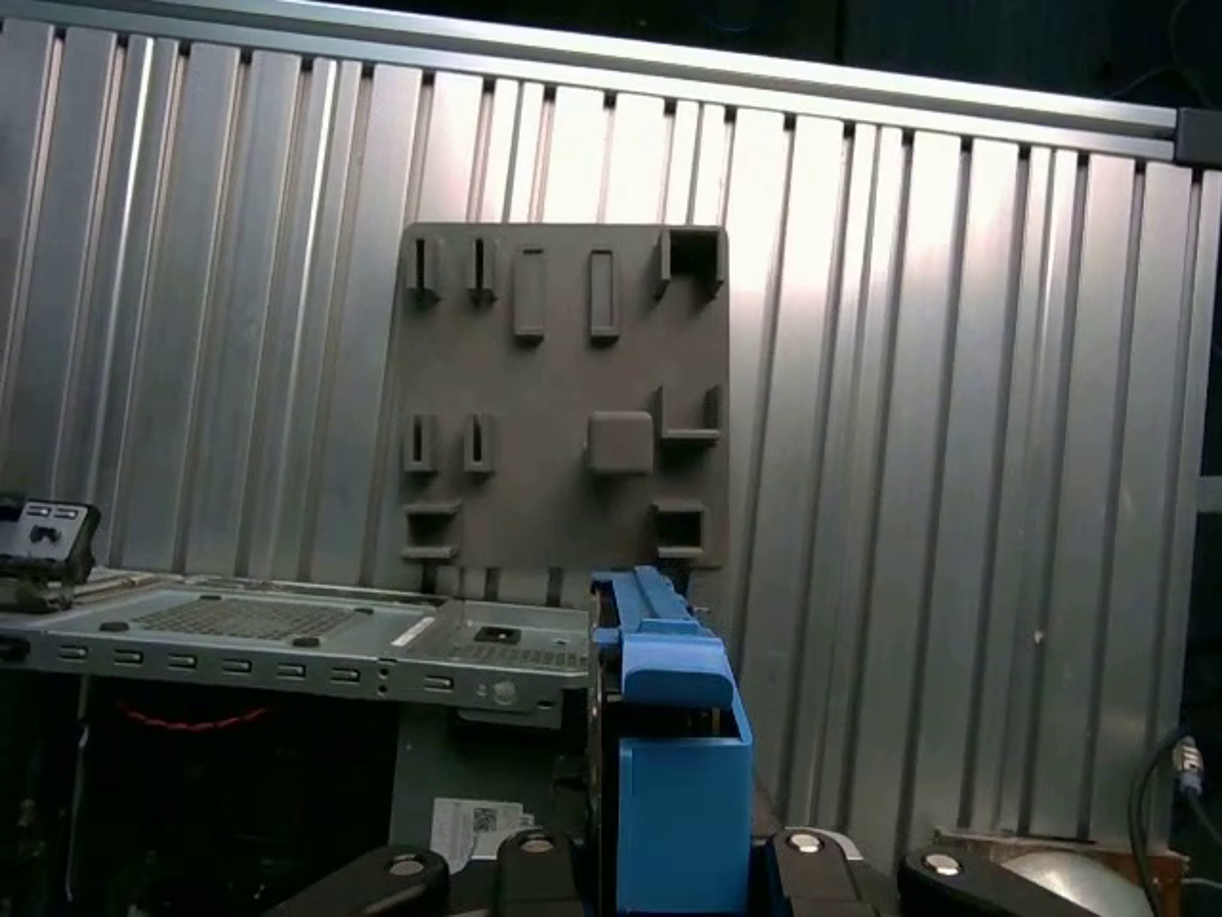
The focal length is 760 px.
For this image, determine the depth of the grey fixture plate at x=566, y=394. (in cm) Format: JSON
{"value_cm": 47.5}

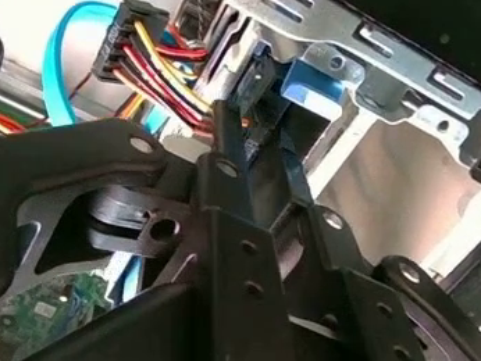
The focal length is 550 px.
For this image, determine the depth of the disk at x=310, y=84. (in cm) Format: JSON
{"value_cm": 14.1}

